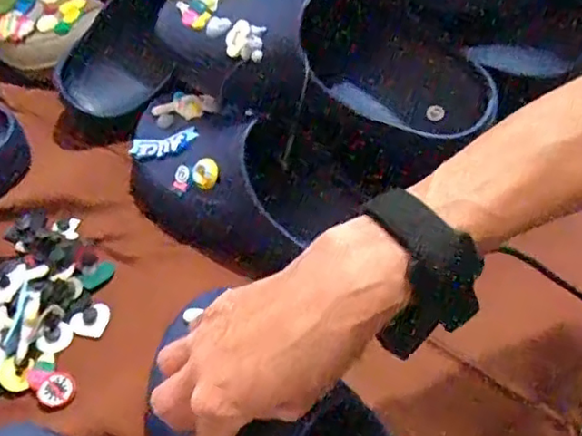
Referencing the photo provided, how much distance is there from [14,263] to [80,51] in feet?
0.659

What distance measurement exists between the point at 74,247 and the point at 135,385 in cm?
13.3

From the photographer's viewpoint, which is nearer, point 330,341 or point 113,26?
point 330,341

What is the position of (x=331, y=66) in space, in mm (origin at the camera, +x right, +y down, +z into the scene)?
(31, -114, 450)

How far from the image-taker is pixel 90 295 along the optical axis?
18.99 inches

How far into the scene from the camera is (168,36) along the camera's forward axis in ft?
1.602

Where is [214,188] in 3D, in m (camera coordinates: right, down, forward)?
(-0.060, -0.023, 0.480)

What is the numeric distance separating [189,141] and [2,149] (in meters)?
0.195

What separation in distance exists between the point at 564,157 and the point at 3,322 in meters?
0.394

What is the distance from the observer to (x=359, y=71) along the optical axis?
0.456 meters

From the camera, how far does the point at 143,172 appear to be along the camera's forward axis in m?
0.525

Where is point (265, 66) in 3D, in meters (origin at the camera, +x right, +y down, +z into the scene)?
(-0.018, -0.112, 0.446)

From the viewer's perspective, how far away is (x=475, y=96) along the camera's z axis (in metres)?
0.446

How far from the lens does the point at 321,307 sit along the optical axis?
0.276 metres

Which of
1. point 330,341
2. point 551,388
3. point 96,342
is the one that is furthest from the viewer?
point 96,342

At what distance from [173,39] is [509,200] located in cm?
31.8

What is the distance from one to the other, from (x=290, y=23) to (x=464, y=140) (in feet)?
0.496

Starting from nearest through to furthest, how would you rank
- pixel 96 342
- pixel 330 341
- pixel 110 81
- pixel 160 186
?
1. pixel 330 341
2. pixel 96 342
3. pixel 160 186
4. pixel 110 81

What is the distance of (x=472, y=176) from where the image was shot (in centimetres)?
28.7

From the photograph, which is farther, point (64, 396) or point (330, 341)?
point (64, 396)

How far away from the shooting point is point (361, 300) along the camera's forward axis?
10.83 inches

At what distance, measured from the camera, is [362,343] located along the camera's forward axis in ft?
0.937

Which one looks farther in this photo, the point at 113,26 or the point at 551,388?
the point at 113,26
